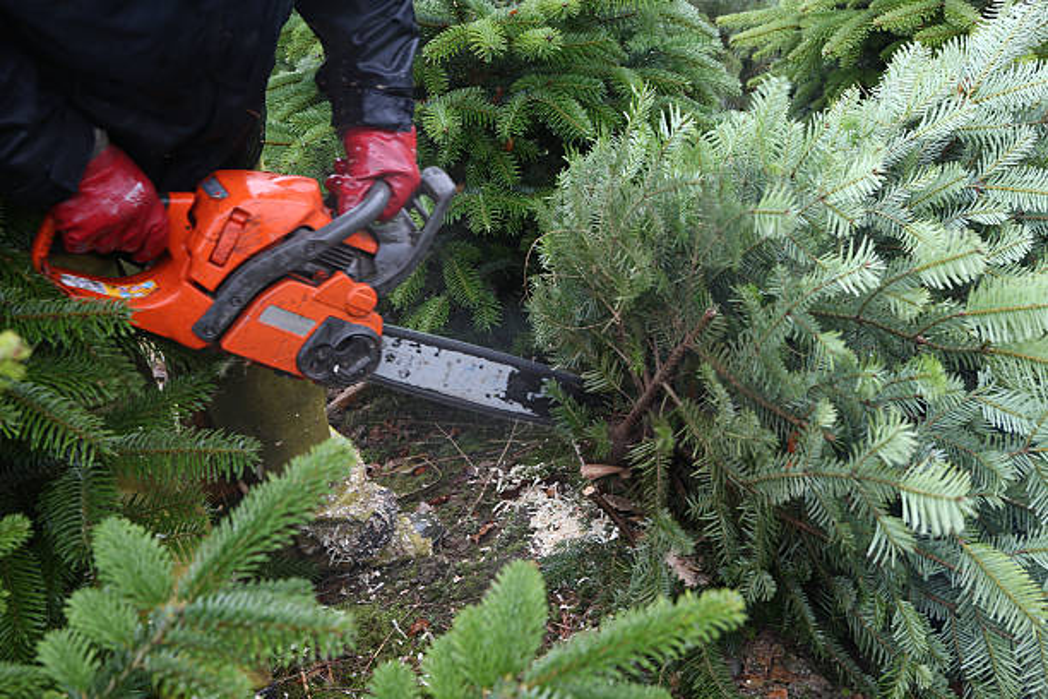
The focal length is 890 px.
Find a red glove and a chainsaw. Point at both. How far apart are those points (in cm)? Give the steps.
Red glove: pixel (113, 209), depth ≈ 91.1 cm
Chainsaw: pixel (310, 292), depth ≈ 106.3 cm
Offset in the image plane ≈ 18.2 cm
Depth offset = 106.3 − 91.1 = 15.2 cm
Distance = √(offset in the image plane² + depth offset²) = √(18.2² + 15.2²) = 23.7 cm
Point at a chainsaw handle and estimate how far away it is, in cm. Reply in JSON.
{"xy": [285, 262], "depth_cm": 103.9}
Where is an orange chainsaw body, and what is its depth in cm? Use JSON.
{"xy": [221, 252], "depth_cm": 100.4}
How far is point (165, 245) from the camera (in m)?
1.003
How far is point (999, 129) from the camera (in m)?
1.103
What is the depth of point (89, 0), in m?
0.853
